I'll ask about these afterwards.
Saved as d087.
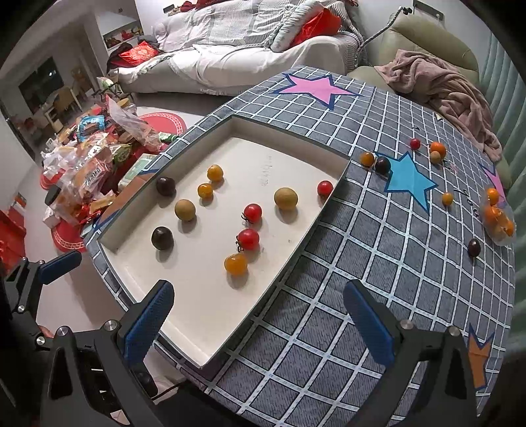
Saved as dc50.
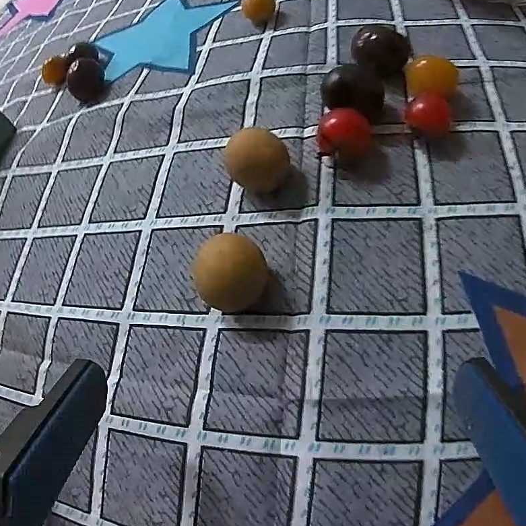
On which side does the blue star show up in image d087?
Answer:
Right.
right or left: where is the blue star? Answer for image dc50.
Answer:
Left.
